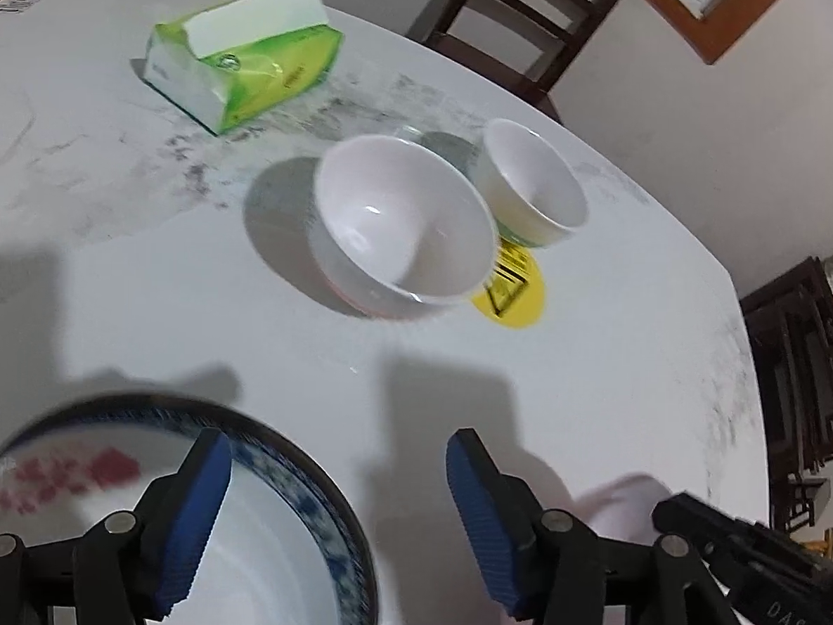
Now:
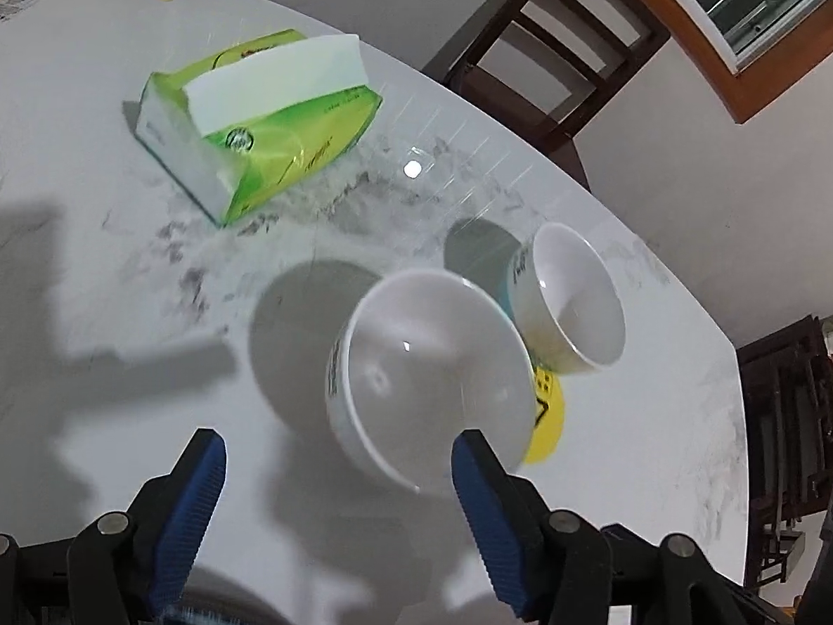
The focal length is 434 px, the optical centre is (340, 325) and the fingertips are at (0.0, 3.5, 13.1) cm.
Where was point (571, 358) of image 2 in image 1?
[534, 220]
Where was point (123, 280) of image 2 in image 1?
[137, 175]
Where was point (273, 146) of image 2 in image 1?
[255, 67]
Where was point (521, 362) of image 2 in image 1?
[482, 213]
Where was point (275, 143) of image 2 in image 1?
[256, 64]
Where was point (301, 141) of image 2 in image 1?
[278, 64]
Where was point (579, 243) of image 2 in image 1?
[532, 137]
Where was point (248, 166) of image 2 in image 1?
[236, 81]
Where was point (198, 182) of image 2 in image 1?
[196, 100]
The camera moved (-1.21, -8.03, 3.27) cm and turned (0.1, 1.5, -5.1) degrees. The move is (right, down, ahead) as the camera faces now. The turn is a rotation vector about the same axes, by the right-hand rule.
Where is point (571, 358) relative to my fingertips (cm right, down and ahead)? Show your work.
In image 1: (534, 220)
Lens distortion: too large to triangulate
Depth by eye ≈ 24.7 cm
Right of the camera ≈ 14.7 cm
Down from the camera ≈ 2.1 cm
Offset = (right, down, depth) − fingertips = (14.7, 2.1, 24.7) − (0.0, 3.5, 13.1) = (14.7, -1.4, 11.6) cm
Would the fingertips close on that exact spot? no
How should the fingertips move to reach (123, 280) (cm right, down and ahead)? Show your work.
In image 1: (137, 175)
Lens distortion: too large to triangulate
Depth by eye ≈ 19.8 cm
Right of the camera ≈ -10.9 cm
Down from the camera ≈ -2.3 cm
Offset = (right, down, depth) − fingertips = (-10.9, -2.3, 19.8) − (0.0, 3.5, 13.1) = (-10.9, -5.8, 6.7) cm
Would the fingertips close on that exact spot? no
